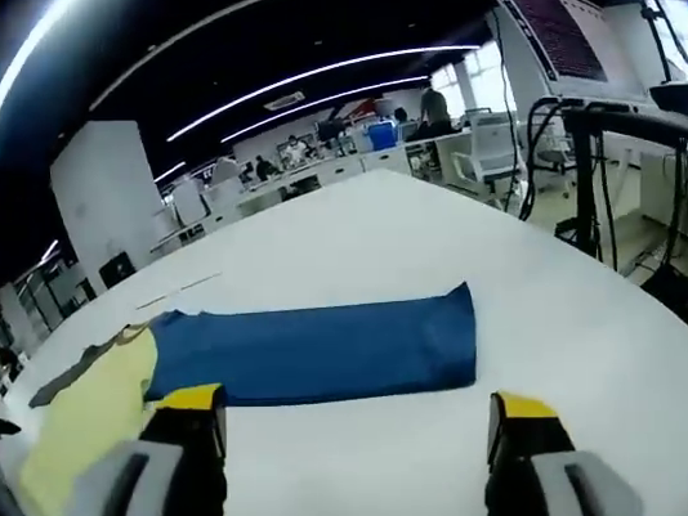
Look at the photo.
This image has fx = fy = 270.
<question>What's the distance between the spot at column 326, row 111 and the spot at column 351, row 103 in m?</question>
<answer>Around 0.56 m.</answer>
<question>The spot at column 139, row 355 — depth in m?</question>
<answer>Estimated at 0.29 m.</answer>
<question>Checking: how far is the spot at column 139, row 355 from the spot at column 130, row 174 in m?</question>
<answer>Close to 3.32 m.</answer>
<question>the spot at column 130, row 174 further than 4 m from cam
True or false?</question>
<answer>False</answer>
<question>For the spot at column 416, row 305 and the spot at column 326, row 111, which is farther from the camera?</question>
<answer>the spot at column 326, row 111</answer>
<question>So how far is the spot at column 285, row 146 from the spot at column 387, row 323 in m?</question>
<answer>Roughly 5.95 m in a straight line.</answer>
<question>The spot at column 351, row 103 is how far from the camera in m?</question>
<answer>Its depth is about 5.25 m.</answer>
